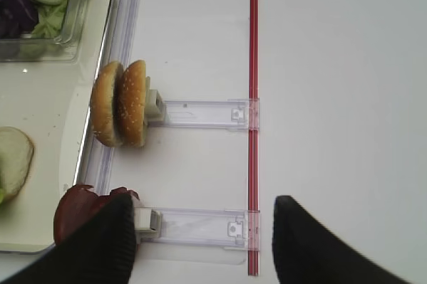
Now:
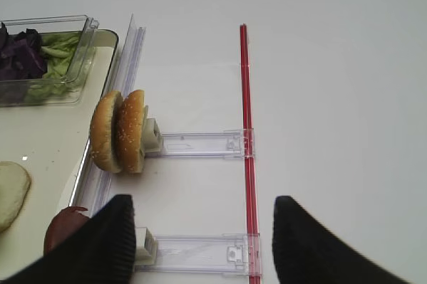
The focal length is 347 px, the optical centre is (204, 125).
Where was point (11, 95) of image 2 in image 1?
[3, 51]
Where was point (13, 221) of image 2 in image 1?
[21, 189]
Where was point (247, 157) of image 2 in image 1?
[251, 130]
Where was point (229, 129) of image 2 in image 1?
[234, 98]
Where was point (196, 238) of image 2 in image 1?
[198, 212]
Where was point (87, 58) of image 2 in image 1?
[81, 6]
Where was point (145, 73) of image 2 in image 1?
[145, 26]
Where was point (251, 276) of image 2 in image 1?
[249, 250]
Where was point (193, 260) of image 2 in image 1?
[196, 233]
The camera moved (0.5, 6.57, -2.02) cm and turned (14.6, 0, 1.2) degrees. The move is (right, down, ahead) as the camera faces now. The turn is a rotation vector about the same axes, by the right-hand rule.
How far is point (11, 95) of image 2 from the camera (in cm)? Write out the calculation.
In image 1: (3, 51)
Lens distortion: small
With the camera's turn undone = (3, 51) rotated by (-14.6, 0, -1.2) degrees = (6, 145)
Shift in y = 145 - 95 = 50 px
Pixels from centre = 145 - 125 = 20 px
Depth = (focal length × move down - pixels from centre × move ahead) / shift = (347 × 6.57 - 20 × (-2.02)) / 50 = (2279.79 - (-40.4)) / 50 = 2320.19 / 50 = 46.4 cm
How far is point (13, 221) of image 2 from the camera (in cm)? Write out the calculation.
In image 1: (21, 189)
Lens distortion: small
With the camera's turn undone = (21, 189) rotated by (-14.6, 0, -1.2) degrees = (8, 292)
Shift in y = 292 - 221 = 71 px
Pixels from centre = 292 - 125 = 167 px
Depth = (focal length × move down - pixels from centre × move ahead) / shift = (347 × 6.57 - 167 × (-2.02)) / 71 = (2279.79 - (-337.34)) / 71 = 2617.13 / 71 = 36.9 cm
